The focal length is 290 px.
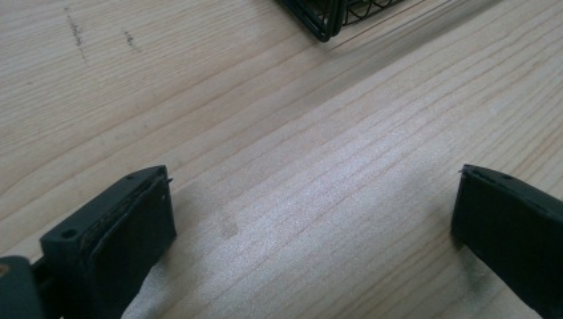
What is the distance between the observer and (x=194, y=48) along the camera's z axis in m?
0.132

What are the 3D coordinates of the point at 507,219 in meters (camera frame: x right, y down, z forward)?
(0.054, 0.014, 0.068)

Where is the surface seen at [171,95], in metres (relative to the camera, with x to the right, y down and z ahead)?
(-0.046, -0.027, 0.121)

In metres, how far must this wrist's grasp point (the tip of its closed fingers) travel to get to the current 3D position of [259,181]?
0.020

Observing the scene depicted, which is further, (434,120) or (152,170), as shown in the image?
(434,120)

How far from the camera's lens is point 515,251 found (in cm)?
6.7

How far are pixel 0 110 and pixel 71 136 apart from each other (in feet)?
0.113

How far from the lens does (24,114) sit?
4.59 inches

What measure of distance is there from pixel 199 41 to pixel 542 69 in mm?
153

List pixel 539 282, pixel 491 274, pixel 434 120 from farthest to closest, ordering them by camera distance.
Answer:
pixel 434 120
pixel 491 274
pixel 539 282

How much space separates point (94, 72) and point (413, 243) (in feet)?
0.477

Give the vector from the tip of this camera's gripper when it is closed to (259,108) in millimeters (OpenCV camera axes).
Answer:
(-19, -28, 4)

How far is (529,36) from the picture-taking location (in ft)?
0.438

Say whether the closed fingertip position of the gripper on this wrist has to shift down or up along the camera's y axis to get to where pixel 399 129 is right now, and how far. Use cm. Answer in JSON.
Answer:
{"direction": "up", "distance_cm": 1.9}

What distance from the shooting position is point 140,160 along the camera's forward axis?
0.108 metres

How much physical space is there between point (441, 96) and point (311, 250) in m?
0.084

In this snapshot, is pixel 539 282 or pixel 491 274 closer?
pixel 539 282

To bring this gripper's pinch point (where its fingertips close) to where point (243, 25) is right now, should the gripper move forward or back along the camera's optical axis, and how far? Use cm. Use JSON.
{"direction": "forward", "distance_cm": 2.4}

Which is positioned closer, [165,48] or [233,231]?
[233,231]

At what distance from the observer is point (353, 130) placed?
11.3 cm

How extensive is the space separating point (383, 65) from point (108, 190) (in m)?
0.115

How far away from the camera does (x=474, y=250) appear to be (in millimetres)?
81

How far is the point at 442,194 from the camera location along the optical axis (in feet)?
0.331

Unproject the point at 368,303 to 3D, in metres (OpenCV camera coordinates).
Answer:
(0.026, 0.043, 0.086)

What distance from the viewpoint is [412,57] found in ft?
0.422

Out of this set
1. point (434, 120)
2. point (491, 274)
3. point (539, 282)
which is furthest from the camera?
point (434, 120)
